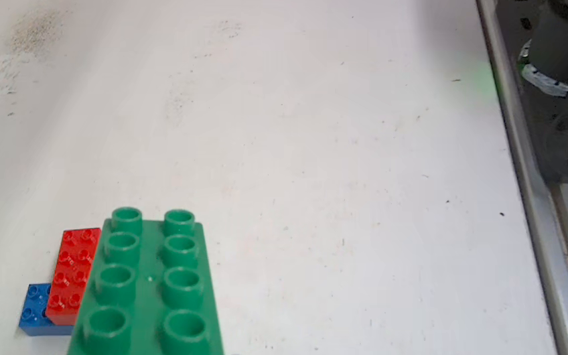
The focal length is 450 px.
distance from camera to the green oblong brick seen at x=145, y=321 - 97 mm
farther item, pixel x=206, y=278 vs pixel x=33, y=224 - Pixel x=33, y=224
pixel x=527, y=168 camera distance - 395 mm
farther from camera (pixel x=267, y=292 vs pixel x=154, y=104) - Pixel x=154, y=104
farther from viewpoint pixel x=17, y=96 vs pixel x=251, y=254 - Pixel x=17, y=96
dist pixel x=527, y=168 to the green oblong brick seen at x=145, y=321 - 359 mm
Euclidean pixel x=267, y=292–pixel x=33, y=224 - 221 mm
